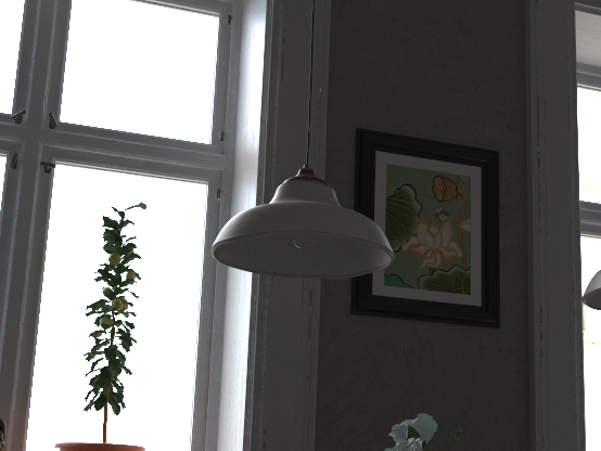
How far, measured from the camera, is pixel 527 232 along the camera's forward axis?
326 centimetres

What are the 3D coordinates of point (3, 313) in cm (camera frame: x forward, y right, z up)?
(305, -93, -28)

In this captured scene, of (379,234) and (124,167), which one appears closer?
(379,234)

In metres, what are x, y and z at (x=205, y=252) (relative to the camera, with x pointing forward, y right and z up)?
(3.32, -0.33, -0.09)

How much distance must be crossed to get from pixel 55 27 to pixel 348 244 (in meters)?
1.72

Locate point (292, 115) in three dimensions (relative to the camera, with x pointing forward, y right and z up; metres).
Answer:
(3.08, -0.02, 0.35)

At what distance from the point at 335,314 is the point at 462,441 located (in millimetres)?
573

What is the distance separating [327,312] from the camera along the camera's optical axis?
297 cm

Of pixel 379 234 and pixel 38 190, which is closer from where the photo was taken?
pixel 379 234

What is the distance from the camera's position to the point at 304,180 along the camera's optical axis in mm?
1978

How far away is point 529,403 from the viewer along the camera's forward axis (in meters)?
3.09

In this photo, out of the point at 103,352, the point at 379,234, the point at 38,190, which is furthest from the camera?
the point at 38,190

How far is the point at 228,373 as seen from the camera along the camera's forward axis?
308cm

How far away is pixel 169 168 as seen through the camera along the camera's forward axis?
11.0 ft

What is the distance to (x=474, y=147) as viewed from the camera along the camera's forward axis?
3266 millimetres

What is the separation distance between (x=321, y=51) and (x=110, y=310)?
1.07 metres

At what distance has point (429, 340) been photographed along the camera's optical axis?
305 cm

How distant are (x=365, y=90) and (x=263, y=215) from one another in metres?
1.45

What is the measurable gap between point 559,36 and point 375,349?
4.49 ft

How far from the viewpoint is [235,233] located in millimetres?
1867

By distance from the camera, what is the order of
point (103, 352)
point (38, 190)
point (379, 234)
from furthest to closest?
point (38, 190)
point (103, 352)
point (379, 234)

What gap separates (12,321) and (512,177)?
1.72 metres

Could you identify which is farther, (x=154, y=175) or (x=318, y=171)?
(x=154, y=175)
